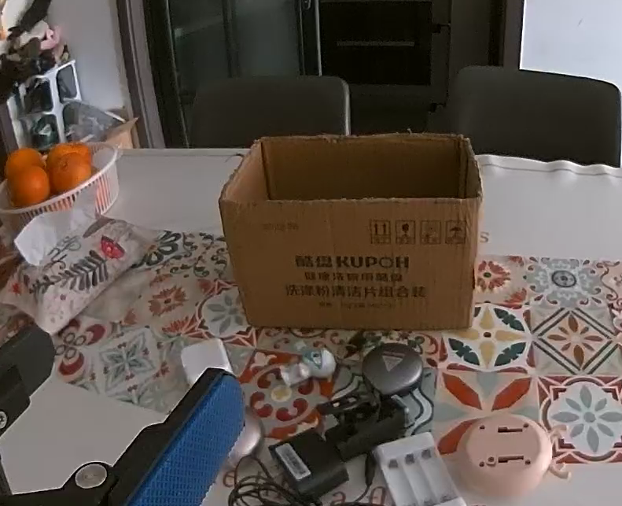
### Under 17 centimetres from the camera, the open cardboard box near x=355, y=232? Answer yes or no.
no

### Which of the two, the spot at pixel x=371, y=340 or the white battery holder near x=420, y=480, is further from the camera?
the spot at pixel x=371, y=340

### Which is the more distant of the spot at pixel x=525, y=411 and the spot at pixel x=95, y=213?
the spot at pixel x=95, y=213

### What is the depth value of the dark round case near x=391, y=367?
41 centimetres

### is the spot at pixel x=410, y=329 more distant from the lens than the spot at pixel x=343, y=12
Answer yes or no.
no

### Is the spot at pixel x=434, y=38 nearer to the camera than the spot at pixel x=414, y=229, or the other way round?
the spot at pixel x=414, y=229

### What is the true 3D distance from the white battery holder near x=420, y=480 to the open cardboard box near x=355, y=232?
21 centimetres

